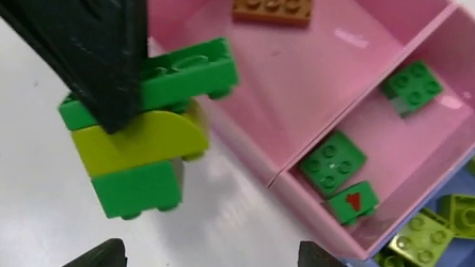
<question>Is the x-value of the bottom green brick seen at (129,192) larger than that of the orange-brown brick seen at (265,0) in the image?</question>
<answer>no</answer>
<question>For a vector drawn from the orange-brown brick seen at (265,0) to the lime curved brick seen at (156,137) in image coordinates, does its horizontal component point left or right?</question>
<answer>left</answer>
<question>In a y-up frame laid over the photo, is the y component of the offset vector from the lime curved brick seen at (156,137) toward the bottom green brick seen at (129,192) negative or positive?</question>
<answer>negative</answer>
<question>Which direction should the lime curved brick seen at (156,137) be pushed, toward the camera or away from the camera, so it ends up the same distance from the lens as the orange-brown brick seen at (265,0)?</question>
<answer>away from the camera</answer>
